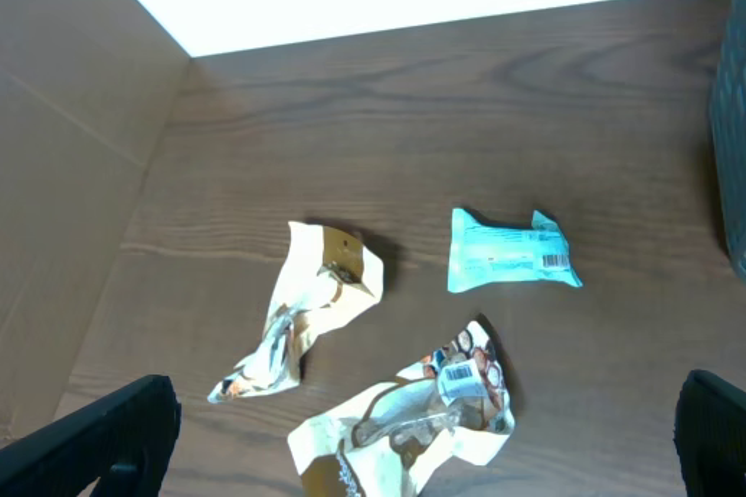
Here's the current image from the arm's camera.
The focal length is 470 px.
<question>Left/right offset of the tan packet at (329,281) with respect to the end effector?</question>
<answer>left by 7.0 cm</answer>
<question>Is the barcode at (553,261) sitting left or right of the fingertips?</question>
<answer>right</answer>
<question>How far is the teal packet at (499,254) from where the fingertips are?</question>
<answer>approx. 36.0 cm</answer>
